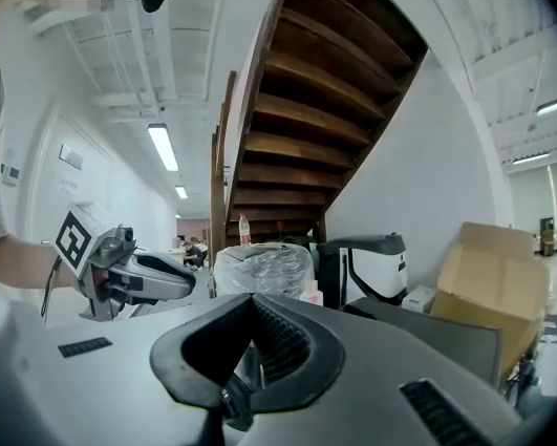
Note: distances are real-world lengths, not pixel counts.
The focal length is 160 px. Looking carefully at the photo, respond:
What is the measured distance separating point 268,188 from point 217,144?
0.743 metres

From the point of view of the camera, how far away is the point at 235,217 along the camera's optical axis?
1.595m

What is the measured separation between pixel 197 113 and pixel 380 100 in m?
1.875

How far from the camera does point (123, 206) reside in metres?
1.465

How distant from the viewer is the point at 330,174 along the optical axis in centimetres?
162.4

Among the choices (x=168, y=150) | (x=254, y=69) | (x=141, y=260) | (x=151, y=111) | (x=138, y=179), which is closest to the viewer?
(x=141, y=260)

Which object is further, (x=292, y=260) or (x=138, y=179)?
(x=138, y=179)

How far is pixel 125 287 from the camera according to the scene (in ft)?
0.422

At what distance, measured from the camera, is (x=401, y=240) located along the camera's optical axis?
42.26 inches

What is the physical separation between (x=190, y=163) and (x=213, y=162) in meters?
1.489

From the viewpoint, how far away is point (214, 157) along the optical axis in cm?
155.2

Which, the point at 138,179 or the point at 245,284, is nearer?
the point at 245,284

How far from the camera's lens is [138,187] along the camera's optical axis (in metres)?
1.919

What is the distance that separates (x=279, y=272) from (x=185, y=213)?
4.402 meters

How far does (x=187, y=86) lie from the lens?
3.355 ft

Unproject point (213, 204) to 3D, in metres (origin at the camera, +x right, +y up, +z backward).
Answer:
(-0.675, 0.195, -1.556)

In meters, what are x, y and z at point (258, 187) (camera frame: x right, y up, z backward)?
(-0.187, 0.341, -1.481)

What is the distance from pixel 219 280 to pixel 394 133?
184.5cm

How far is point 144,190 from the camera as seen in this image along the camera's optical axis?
7.007 feet

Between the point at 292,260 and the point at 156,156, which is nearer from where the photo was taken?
the point at 292,260

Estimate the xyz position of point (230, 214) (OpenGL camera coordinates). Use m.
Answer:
(-0.471, 0.080, -1.503)

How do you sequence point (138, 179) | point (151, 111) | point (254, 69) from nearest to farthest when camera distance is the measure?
point (254, 69) → point (151, 111) → point (138, 179)

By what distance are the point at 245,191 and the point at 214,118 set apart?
32.44 inches
